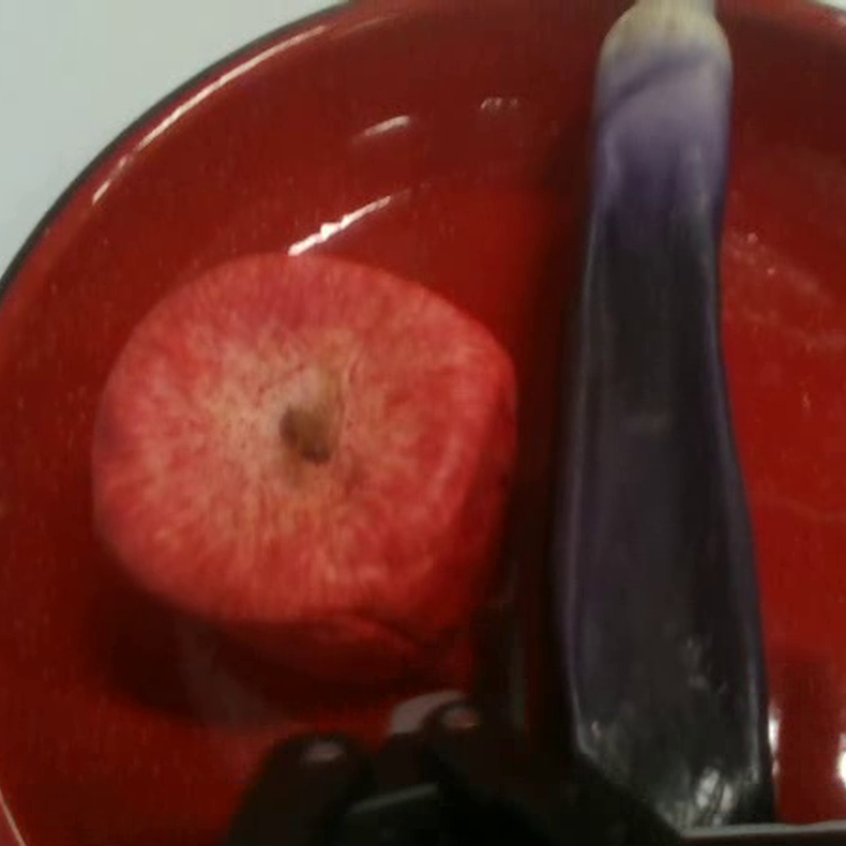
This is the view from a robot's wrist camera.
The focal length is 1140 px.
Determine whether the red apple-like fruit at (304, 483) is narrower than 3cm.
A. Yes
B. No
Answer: B.
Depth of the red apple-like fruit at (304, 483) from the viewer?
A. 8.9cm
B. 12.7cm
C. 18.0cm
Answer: C.
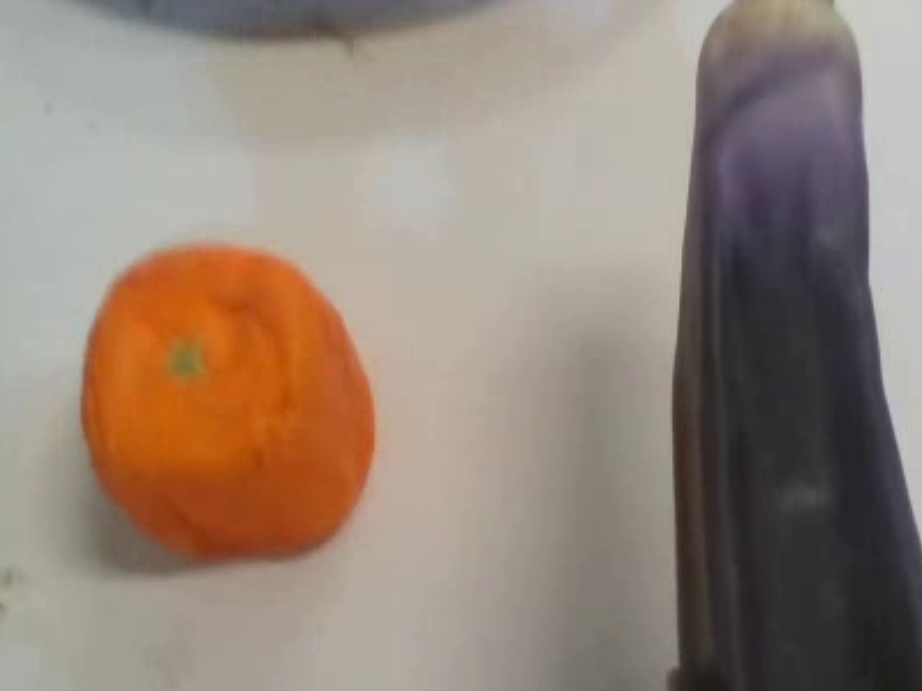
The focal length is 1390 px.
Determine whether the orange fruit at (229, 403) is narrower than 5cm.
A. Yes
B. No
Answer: B.
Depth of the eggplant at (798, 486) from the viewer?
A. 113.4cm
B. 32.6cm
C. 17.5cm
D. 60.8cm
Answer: C.
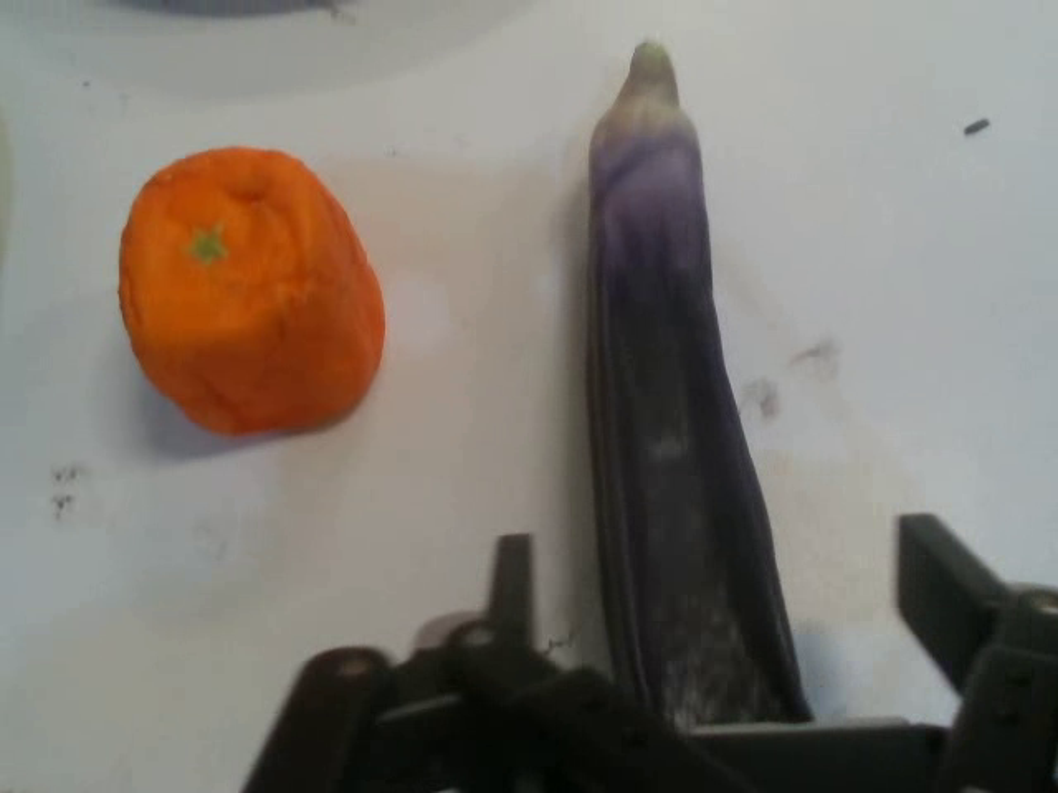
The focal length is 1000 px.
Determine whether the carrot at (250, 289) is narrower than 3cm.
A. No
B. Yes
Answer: A.
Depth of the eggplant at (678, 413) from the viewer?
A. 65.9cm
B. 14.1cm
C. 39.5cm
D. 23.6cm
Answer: D.
